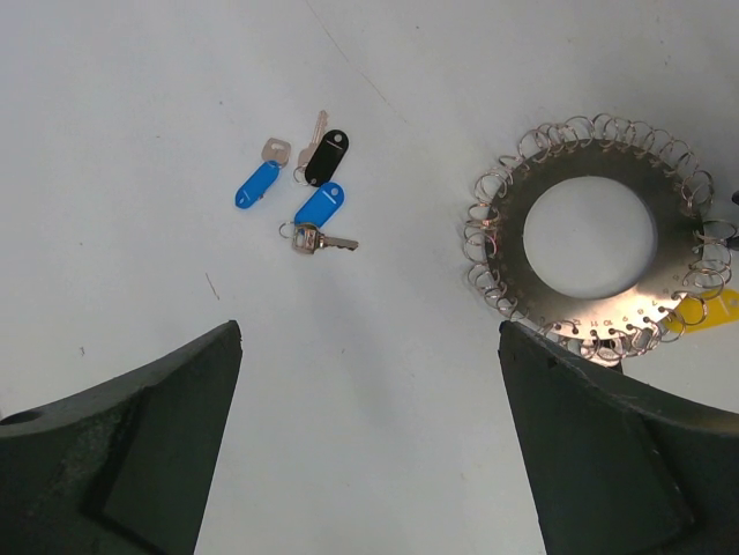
To get the black-tagged key seen at (x=331, y=149) sliding away from the yellow-tagged key seen at (x=722, y=306), which side of it do I hit, left or right, camera view?
A: left B: right
B
Which direction, left or right, would the small blue-headed key seen at (x=275, y=153) travel in this view if relocated to the gripper's other side?
A: left B: right
B
If the robot visits the yellow-tagged key seen at (x=722, y=306) first and then the black-tagged key seen at (x=331, y=149), which way does it travel between them, left or right?
A: right B: left
B
